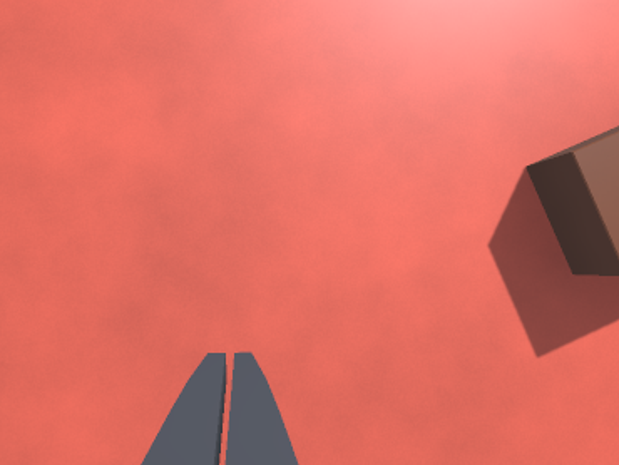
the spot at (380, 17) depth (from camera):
26 centimetres
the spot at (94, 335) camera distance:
25 centimetres
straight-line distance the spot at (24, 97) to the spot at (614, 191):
21 centimetres
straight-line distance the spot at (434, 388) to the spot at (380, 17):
14 centimetres
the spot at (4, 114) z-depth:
24 centimetres
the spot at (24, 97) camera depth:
25 centimetres
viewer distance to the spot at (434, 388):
26 centimetres
